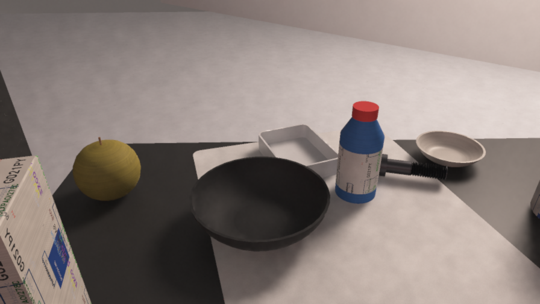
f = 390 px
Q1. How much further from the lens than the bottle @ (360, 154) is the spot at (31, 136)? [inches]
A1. Around 59.5 in

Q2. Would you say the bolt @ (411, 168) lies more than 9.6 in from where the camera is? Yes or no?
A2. Yes

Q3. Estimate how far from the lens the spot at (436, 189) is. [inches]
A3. Around 20.4 in

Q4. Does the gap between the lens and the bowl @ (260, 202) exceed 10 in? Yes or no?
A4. Yes

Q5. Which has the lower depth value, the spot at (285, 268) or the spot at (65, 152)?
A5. The spot at (285, 268)

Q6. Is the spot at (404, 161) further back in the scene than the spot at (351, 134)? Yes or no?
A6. Yes

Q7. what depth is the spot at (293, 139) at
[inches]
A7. Around 24.9 in

